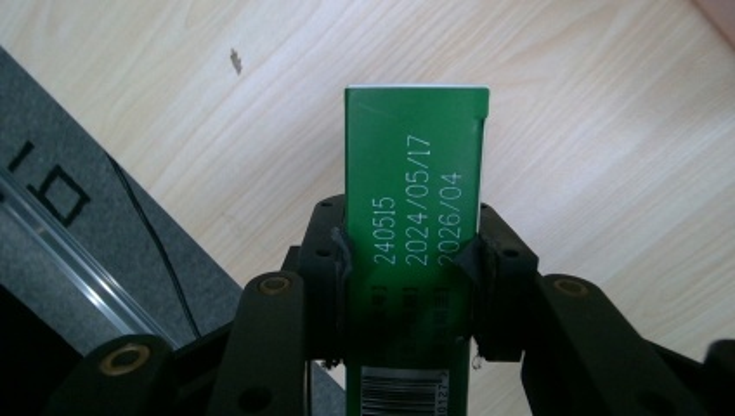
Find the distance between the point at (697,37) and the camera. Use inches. 8.7 inches
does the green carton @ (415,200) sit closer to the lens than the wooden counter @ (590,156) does yep
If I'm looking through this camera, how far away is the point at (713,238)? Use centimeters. 24.0 centimeters
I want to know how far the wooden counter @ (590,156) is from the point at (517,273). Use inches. 7.9 inches
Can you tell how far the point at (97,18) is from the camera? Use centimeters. 25.0 centimeters
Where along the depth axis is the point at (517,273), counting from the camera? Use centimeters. 7.7 centimeters
